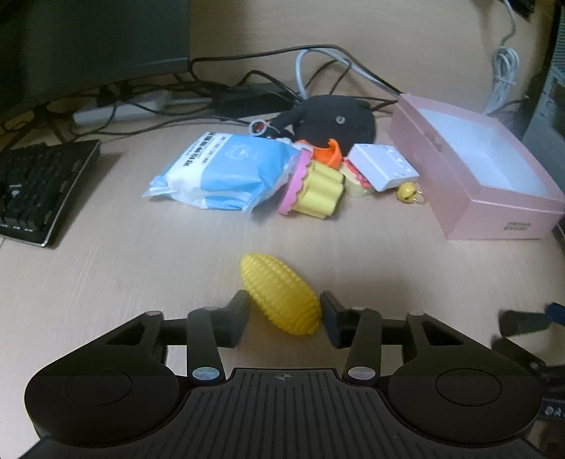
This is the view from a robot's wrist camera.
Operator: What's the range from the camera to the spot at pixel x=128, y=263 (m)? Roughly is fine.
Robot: about 0.17 metres
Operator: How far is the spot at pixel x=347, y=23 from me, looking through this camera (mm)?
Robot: about 283 millimetres
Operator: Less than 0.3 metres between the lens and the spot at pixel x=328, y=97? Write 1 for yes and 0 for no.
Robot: 1
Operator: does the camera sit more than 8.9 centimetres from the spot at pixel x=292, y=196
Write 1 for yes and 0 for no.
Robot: 1
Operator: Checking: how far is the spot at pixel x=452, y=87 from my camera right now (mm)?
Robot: about 330 millimetres
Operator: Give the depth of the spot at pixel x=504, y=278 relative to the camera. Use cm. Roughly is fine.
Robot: about 18 centimetres
